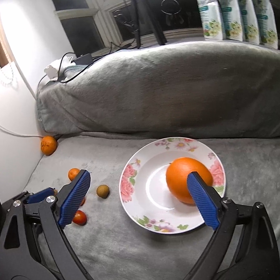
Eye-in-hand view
distance between the big grey pillow near [169, 90] and the floral white plate near [136, 189] - 18.2 cm
the big grey pillow near [169, 90] range from camera - 21.2 cm
sensor-to-floral white plate near [136, 189] distance - 22.5 cm
pixel [71, 174] to pixel [180, 75] straight line - 31.3 cm
